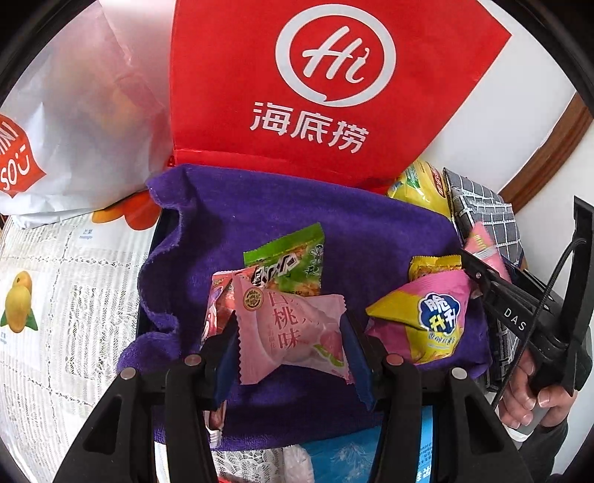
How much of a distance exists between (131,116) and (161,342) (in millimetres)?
176

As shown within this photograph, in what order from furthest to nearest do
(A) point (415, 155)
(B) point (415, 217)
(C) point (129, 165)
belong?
(B) point (415, 217) > (A) point (415, 155) > (C) point (129, 165)

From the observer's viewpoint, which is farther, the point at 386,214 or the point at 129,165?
the point at 386,214

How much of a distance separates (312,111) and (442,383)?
0.602ft

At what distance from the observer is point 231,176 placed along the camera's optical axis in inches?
7.25

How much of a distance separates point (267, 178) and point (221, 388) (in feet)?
0.555

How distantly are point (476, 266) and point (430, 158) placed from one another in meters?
0.267

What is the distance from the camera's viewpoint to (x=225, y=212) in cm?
19.7

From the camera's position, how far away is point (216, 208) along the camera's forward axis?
7.62 inches

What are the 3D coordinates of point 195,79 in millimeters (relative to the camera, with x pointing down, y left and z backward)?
(-124, 68, -111)

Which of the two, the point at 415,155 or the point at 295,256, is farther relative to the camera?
the point at 415,155

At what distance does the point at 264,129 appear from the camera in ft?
0.524

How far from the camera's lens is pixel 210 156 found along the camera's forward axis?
0.175m

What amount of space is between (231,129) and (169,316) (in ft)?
0.472

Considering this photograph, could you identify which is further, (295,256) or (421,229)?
(421,229)

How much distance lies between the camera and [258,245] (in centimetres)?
19.4

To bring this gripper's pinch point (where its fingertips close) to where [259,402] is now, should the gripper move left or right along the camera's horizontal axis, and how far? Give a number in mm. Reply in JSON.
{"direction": "left", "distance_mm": 23}

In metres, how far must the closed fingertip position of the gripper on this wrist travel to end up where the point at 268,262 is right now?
0.037

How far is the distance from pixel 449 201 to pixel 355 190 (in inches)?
7.41

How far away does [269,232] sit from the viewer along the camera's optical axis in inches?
8.00

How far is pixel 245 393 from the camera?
135 millimetres

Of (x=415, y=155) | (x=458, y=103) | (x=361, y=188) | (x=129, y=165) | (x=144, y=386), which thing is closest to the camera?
(x=144, y=386)

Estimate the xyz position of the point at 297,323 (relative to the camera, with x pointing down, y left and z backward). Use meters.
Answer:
(0.032, -0.002, -0.111)

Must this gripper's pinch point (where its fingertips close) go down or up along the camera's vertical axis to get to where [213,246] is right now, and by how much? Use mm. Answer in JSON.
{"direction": "up", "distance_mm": 45}

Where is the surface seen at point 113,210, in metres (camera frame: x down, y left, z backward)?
(-0.047, 0.177, -0.169)

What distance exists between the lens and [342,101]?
0.449 ft

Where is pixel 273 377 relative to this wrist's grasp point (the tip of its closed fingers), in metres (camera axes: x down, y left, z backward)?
(0.050, 0.014, -0.016)
